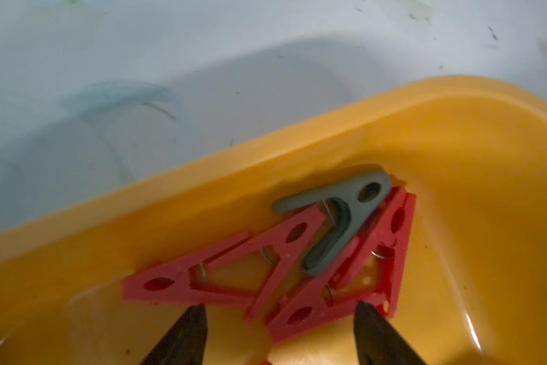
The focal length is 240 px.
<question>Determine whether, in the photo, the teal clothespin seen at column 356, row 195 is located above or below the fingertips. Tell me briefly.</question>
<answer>In the photo, the teal clothespin seen at column 356, row 195 is above the fingertips.</answer>
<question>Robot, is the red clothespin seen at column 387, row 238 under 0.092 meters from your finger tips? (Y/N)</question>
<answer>Y</answer>
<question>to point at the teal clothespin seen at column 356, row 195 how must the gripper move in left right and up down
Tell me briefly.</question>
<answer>Shift it 0.04 meters right and 0.03 meters up.</answer>
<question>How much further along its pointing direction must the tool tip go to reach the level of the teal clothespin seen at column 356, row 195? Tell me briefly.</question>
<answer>0.03 meters.</answer>
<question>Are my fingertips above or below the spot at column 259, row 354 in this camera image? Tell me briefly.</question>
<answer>In the camera image, the fingertips are above the spot at column 259, row 354.</answer>
